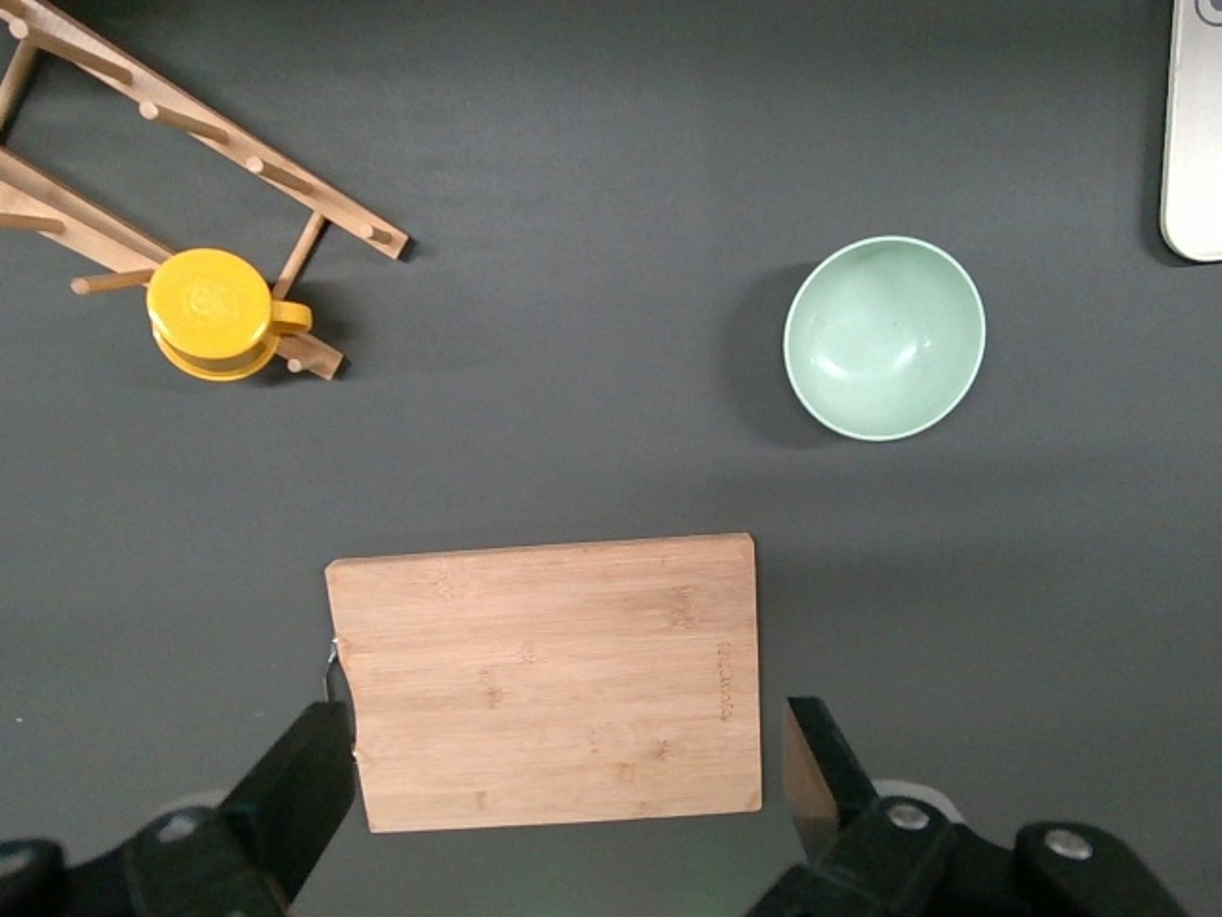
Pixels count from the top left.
Along the camera's viewing axis, the wooden cutting board near (x=545, y=679) is 586 mm out.
Along the camera's viewing axis, the pale green bowl near (x=884, y=337) is 529 mm out.
Along the camera's viewing axis, the yellow cup near (x=214, y=316) is 438 mm out.
The pale green bowl near (x=884, y=337) has a width of 133 mm.
